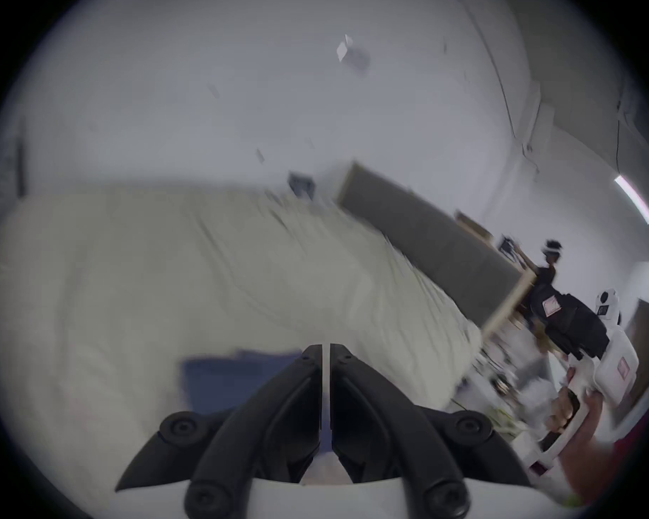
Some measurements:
Point [233, 200] or point [240, 326]: which one is nearer the camera? Answer: Point [240, 326].
Point [323, 219] or point [300, 251]: which one is nearer the camera? Answer: Point [300, 251].
Point [377, 234] or point [428, 176]: which one is nearer the camera? Answer: Point [377, 234].
Give me the range from the camera to point [497, 236]. A rough figure will do. Write numbers in words. Answer: Three hundred ten centimetres.
From point [240, 326], how far is point [497, 236]? A rough figure will do. Write numbers in words. Answer: Four hundred sixty-three centimetres.
What's the length of the vector from point [428, 176] to point [233, 200]? A rough figure will do. Write numbers in words. Answer: One hundred eighty-six centimetres.
